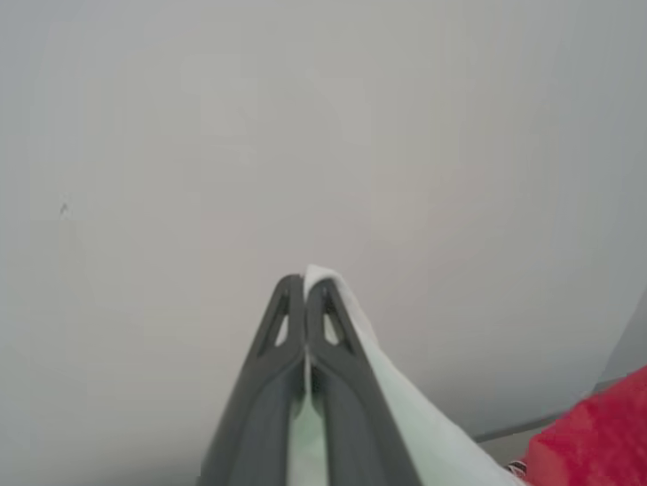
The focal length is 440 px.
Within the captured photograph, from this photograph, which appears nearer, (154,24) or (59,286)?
(154,24)

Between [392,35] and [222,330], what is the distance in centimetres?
31.8

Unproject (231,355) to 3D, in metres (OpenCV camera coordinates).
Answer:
(-0.099, 0.120, 0.466)

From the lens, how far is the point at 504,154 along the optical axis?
1.337 feet

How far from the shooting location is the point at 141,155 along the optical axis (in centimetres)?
32.5

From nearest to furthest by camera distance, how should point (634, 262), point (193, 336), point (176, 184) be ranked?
point (176, 184), point (193, 336), point (634, 262)

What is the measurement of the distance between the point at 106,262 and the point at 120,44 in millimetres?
181

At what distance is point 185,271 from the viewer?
39.2 cm

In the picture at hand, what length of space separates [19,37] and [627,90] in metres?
0.514

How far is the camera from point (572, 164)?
43.5 centimetres

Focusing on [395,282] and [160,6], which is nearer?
[160,6]

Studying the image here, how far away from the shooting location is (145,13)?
27.6 centimetres

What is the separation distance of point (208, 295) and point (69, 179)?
0.159 metres

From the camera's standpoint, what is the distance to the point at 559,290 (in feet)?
1.771

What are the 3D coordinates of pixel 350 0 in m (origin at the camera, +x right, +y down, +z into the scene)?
(0.020, -0.178, 0.305)

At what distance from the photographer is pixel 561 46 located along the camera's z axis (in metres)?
0.367

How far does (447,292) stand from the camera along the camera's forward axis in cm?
49.2

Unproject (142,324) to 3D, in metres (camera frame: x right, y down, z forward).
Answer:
(-0.174, 0.078, 0.414)

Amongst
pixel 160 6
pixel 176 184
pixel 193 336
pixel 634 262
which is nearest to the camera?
pixel 160 6

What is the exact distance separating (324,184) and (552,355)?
17.81 inches

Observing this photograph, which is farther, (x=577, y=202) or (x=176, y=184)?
(x=577, y=202)

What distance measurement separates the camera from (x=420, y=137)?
14.81 inches

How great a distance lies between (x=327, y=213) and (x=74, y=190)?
20.9 centimetres
